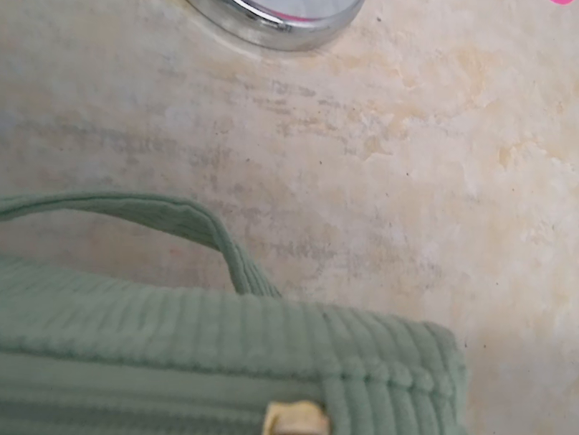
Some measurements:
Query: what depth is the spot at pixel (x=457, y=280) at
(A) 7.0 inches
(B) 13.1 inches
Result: (B)
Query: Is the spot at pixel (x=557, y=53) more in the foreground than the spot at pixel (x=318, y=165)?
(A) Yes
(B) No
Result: (B)
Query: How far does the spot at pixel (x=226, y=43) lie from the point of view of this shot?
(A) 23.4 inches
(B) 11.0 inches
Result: (B)
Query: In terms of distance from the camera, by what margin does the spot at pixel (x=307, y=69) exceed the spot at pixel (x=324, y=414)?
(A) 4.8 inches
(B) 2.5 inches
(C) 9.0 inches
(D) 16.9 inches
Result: (C)
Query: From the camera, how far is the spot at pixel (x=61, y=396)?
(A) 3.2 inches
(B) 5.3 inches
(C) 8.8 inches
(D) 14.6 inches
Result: (A)
